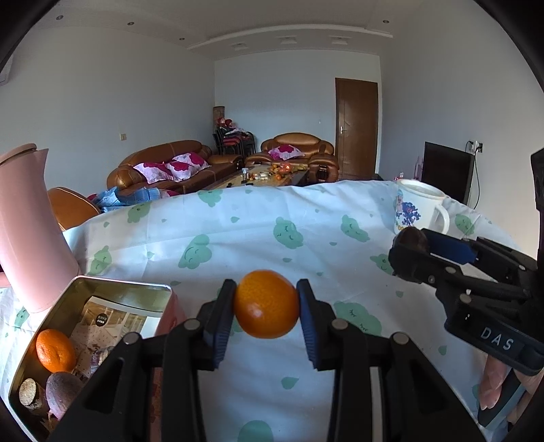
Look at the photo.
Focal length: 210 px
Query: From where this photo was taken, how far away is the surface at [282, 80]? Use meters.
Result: approx. 3.374 meters
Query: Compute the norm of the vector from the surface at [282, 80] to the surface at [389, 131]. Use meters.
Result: approx. 2.300 meters
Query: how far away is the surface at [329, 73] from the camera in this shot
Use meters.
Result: approx. 3.081 meters
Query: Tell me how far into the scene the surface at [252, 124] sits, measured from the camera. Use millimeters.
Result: approx. 3944 millimeters
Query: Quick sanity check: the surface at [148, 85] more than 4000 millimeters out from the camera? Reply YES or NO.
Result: NO
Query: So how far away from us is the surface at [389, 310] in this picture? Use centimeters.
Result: approx. 18.5 centimeters
